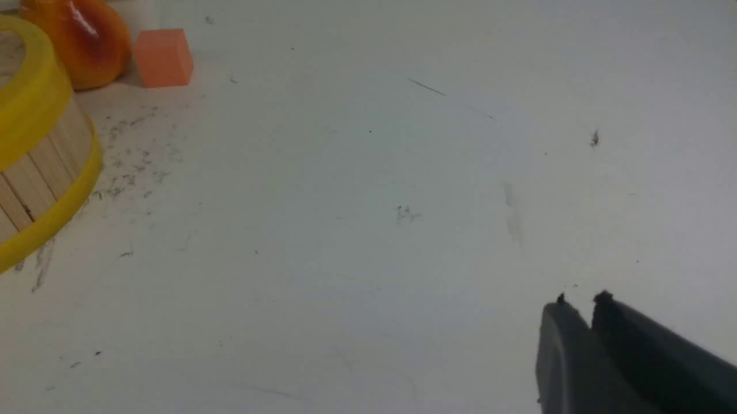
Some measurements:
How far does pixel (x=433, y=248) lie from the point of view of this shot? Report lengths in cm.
30 cm
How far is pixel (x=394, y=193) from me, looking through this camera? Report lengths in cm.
34 cm
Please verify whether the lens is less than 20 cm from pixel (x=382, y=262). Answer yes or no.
no
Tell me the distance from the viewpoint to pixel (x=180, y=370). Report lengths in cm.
25 cm
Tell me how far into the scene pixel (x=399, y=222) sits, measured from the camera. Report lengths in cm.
32 cm
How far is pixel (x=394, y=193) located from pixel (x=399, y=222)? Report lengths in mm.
27 mm
